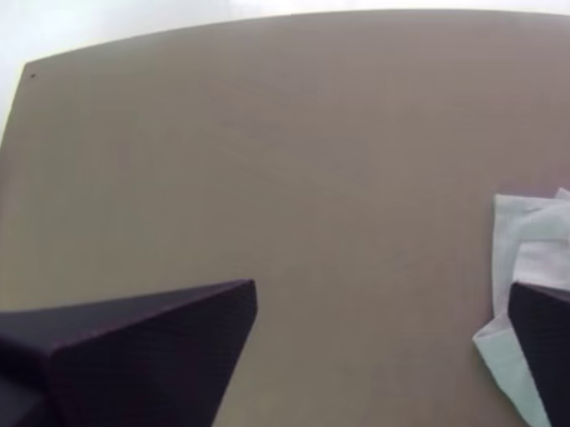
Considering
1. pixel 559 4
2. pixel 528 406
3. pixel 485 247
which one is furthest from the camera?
pixel 559 4

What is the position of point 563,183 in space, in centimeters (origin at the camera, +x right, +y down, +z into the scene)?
(25.9, -2.6, 34.6)

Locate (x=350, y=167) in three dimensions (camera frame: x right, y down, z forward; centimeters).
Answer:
(5.6, -4.0, 37.2)

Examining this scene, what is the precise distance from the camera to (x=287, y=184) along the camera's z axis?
37.2 centimetres

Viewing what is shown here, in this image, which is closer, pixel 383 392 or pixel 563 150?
pixel 383 392

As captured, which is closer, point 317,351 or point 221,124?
point 317,351

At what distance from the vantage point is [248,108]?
1.324 ft

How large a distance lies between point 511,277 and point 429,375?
108 millimetres

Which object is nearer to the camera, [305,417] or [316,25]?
[305,417]

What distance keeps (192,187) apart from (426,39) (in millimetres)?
285

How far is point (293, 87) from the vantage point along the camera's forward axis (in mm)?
409

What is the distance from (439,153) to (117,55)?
1.206ft

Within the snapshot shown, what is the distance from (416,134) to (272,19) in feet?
0.686

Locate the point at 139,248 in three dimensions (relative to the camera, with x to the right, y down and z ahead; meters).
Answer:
(-0.128, 0.031, 0.364)

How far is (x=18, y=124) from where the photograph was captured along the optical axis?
431 mm

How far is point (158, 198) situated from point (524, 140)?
13.70 inches

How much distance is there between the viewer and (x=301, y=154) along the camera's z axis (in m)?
0.381

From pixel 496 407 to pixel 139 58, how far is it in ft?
1.594

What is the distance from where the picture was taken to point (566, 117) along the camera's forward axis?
0.370m

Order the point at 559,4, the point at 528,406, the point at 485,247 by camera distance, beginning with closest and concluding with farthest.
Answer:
the point at 528,406 < the point at 485,247 < the point at 559,4

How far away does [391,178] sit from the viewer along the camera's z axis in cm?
36.5

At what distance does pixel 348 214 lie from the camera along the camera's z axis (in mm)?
357

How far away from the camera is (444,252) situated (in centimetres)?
33.6
